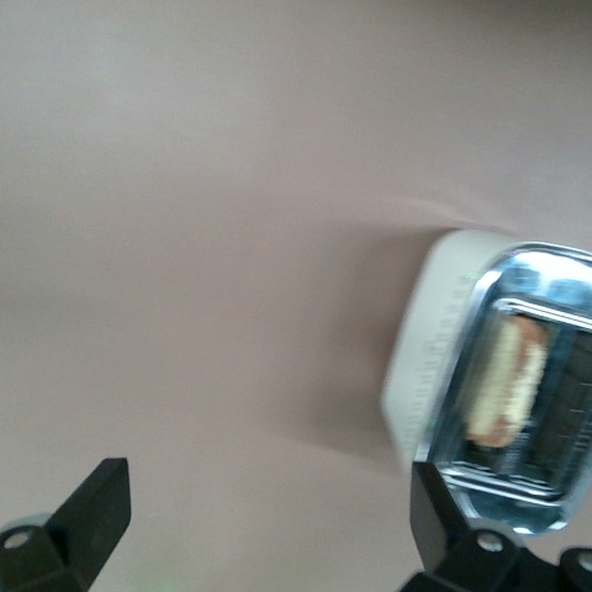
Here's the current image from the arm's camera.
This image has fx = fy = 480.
Input: What distance is the bread from the camera at (inches)? Reply in plain English.
Output: Approximately 15.0in.
Input: In the real world, how long is the bread (inches)? Reply in plain English.
Output: Around 4.4in long.
